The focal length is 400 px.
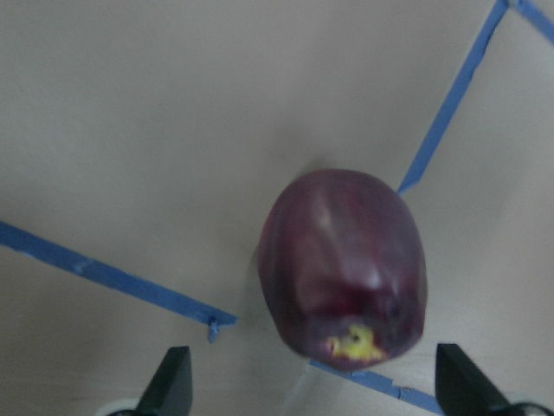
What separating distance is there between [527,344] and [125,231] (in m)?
0.292

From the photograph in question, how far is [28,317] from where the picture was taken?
201mm

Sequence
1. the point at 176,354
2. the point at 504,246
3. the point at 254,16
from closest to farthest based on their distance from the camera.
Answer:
the point at 176,354 < the point at 254,16 < the point at 504,246

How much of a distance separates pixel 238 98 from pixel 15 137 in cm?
11.1

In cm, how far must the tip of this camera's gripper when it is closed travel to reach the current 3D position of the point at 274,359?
8.7

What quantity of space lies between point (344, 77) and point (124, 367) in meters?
0.203

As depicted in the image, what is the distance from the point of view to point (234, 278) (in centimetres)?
22.8

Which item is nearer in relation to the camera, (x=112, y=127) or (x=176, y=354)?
(x=176, y=354)

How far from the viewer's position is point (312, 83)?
0.228 meters

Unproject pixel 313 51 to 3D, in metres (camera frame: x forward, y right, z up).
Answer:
(0.226, 0.019, 0.089)

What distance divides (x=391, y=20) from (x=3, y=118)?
0.702ft

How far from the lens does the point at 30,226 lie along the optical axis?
19.7 cm

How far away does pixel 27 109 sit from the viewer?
192 millimetres

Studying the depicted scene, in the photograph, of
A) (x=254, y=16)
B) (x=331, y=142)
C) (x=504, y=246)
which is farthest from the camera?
(x=504, y=246)

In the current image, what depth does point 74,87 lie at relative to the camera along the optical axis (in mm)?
196

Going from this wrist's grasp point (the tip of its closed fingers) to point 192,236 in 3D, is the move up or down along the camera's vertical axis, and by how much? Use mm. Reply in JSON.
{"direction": "up", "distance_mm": 43}

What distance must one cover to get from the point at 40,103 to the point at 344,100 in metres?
0.159

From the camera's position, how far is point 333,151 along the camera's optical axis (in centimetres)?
23.6

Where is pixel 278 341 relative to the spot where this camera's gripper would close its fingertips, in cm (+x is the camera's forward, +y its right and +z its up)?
(7.9, -1.3, -2.1)

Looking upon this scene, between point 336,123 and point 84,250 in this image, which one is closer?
point 84,250

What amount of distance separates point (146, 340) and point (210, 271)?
50 mm

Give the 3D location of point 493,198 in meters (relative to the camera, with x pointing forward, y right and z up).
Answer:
(0.271, 0.145, 0.008)

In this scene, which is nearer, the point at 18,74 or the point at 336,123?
the point at 18,74

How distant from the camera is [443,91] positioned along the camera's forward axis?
9.89 inches

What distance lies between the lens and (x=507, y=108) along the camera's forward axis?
26.6cm

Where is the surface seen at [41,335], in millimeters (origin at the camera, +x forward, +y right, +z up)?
(203, -121, -64)

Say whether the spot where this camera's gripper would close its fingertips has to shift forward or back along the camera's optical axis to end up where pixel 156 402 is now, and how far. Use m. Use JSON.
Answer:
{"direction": "back", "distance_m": 0.049}
